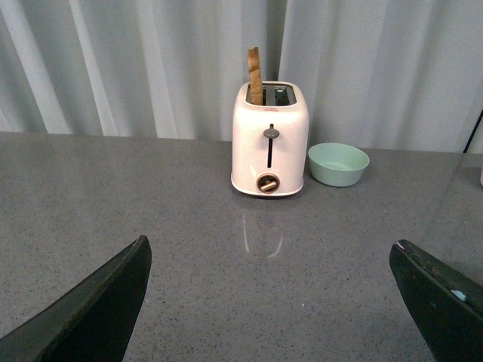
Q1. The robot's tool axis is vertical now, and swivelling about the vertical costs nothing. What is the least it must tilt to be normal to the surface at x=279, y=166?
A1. 89°

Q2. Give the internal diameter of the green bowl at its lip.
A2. 12.2 cm

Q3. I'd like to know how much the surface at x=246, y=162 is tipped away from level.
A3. 90°

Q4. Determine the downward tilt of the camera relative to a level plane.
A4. 31°

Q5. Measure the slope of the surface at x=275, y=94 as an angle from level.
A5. 3°

